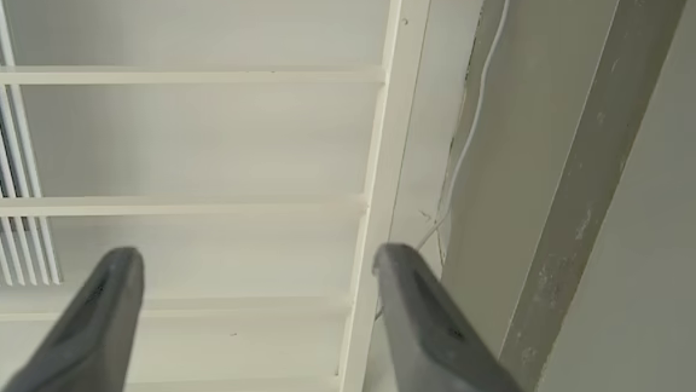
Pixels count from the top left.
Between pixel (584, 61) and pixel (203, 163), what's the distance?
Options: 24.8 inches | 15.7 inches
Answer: 24.8 inches
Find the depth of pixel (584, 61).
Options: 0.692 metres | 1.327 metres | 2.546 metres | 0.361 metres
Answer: 0.692 metres
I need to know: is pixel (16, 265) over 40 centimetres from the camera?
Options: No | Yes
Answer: Yes
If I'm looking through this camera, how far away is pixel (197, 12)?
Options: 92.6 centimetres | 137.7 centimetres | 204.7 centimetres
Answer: 92.6 centimetres
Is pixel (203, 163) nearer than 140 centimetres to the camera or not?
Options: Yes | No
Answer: Yes
